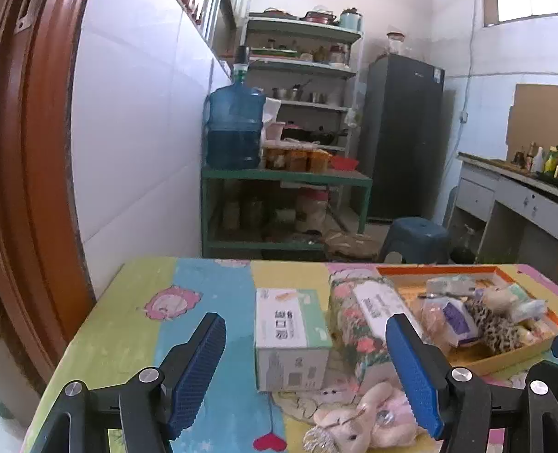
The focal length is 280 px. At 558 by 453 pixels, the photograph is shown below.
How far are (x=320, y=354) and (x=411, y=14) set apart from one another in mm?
3360

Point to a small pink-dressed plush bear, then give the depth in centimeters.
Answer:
(359,428), 17.2 centimeters

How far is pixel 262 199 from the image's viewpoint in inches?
83.82

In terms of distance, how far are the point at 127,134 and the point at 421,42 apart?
3.116 metres

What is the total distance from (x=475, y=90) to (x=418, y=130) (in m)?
0.659

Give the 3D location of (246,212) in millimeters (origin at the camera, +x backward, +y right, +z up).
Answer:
(-2005, -230, 98)

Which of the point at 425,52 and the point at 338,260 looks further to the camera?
the point at 425,52

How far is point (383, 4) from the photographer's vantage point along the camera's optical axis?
211.8 centimetres

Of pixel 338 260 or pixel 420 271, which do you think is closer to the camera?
pixel 420 271

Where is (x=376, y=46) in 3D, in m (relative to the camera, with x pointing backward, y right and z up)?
(-2.294, 0.909, 1.819)

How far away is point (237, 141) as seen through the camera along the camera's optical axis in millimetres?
1286

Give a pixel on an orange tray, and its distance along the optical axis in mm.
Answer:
(523, 352), 234 mm

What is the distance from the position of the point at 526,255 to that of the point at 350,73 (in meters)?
1.968

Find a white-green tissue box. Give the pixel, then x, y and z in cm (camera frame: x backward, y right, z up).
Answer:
(290, 337), at (-22.9, 0.8, -9.4)

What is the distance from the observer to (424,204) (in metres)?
2.404

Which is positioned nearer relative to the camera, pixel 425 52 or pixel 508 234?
pixel 508 234

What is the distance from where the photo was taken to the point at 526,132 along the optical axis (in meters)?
1.271

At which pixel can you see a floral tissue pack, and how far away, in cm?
(364,323), 26.2 cm

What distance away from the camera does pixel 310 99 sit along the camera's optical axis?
240.8 centimetres

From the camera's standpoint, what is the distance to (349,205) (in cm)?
278.7

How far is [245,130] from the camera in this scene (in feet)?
4.175

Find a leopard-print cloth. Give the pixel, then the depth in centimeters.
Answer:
(497, 328), 26.1 centimeters

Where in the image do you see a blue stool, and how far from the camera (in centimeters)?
(418, 241), 113.1 centimeters
